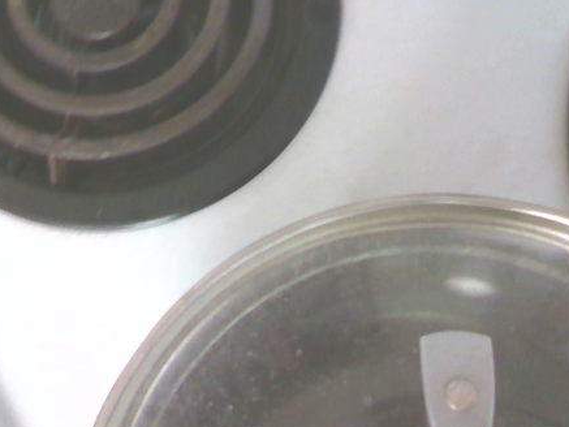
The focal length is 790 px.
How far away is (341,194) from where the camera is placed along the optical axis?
0.306 meters

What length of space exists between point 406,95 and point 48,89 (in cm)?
14.1

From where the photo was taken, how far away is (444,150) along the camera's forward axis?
30.8 centimetres

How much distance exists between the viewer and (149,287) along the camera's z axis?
303 mm

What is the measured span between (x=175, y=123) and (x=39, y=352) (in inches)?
3.97

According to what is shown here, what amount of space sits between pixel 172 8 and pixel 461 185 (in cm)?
13.3

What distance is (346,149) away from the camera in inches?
12.18

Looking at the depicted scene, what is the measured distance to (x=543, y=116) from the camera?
0.308 metres

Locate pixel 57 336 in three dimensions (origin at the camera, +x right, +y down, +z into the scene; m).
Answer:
(-0.086, 0.047, 0.301)

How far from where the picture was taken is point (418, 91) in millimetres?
312

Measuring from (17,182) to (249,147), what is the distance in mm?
91

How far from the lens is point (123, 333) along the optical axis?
300 millimetres

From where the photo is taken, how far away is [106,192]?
0.307m

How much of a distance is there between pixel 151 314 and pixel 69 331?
32 mm

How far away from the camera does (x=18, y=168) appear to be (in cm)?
30.9

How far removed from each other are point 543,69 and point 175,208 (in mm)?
154

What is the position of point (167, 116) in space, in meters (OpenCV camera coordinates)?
(-0.046, -0.038, 0.309)

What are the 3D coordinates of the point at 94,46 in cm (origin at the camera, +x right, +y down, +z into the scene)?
(-7.5, -6.6, 31.6)
